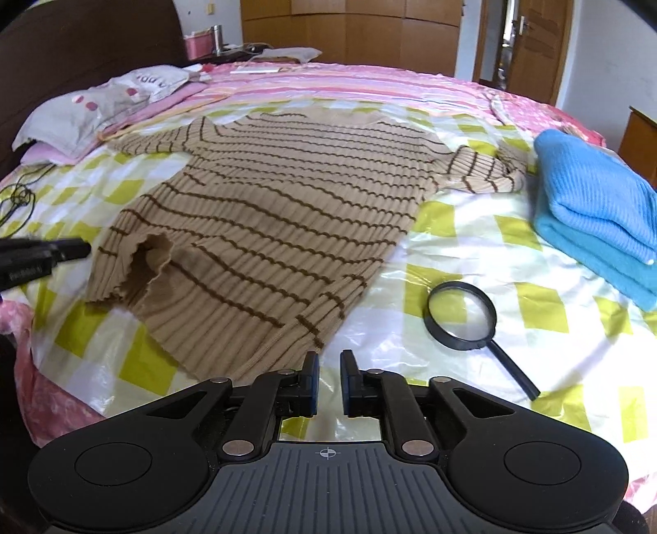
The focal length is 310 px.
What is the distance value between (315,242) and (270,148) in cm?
22.5

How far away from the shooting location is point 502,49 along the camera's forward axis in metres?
2.640

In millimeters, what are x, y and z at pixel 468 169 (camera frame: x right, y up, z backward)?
(182, 149, -351)

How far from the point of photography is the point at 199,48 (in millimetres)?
1225

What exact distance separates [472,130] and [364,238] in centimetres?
43.0

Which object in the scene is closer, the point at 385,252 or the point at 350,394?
the point at 350,394

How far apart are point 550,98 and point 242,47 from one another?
2.775 m

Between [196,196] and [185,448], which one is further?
[196,196]

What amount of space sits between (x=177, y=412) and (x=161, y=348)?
183 mm

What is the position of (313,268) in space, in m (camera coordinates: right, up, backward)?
(-0.014, 0.014, -0.267)

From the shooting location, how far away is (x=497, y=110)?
67.8cm

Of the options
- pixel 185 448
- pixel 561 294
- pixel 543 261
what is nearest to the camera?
pixel 185 448

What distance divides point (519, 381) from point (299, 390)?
0.625 ft

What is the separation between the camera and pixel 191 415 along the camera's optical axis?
0.214 ft

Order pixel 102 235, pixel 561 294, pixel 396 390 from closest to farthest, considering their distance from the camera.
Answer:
1. pixel 396 390
2. pixel 561 294
3. pixel 102 235

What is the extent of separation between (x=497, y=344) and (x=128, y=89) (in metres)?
1.055

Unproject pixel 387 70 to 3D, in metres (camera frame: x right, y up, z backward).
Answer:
(0.243, 0.900, -1.048)

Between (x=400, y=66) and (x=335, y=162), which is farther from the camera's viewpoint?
(x=400, y=66)

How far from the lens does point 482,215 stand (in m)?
0.334

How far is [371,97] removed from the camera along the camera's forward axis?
27.01 inches

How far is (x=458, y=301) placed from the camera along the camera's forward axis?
24.8 centimetres

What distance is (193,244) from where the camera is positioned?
0.911 ft

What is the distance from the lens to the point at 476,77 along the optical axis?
210.1cm
